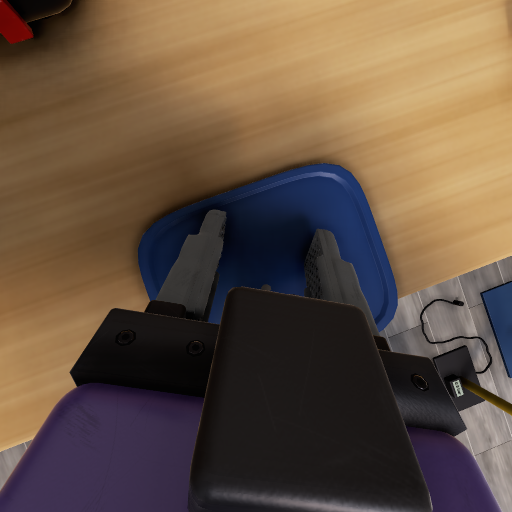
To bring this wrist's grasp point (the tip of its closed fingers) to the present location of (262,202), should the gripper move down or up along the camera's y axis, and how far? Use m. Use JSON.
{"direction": "up", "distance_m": 0.025}

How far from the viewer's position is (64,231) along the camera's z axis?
6.62 inches

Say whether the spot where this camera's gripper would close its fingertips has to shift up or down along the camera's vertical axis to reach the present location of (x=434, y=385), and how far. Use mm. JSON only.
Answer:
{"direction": "down", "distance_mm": 45}

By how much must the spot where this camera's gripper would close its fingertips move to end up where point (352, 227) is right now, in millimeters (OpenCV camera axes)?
(57, -9, 14)

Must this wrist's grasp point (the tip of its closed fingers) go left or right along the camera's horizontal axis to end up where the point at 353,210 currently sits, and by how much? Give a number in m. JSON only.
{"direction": "right", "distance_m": 0.058}

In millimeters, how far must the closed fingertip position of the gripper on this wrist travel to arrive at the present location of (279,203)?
28

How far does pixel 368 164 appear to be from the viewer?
179mm

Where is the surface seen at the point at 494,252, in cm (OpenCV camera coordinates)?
(17.1, -0.3, 18.5)

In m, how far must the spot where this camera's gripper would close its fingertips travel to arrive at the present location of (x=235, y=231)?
0.023

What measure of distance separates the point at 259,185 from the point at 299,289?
72mm

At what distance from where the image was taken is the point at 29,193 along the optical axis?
0.547 feet

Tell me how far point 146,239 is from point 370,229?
14.5 cm

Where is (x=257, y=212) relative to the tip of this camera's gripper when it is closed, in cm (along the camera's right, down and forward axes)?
(-0.6, -1.8, 1.0)

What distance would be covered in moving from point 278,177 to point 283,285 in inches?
2.76

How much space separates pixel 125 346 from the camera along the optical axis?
0.209 feet

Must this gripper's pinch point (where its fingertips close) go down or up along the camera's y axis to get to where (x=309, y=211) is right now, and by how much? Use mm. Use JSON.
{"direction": "up", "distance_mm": 19}

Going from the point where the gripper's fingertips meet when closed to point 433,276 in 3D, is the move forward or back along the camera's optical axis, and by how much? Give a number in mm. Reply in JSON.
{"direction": "forward", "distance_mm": 25}

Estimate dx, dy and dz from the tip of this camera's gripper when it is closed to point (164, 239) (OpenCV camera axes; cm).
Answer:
(-6.5, 0.0, 0.7)

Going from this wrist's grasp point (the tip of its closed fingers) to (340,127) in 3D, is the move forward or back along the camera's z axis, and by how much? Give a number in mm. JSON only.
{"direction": "forward", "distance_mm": 20}

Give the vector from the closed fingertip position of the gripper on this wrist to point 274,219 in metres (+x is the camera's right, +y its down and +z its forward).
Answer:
(0.005, -0.014, 0.011)
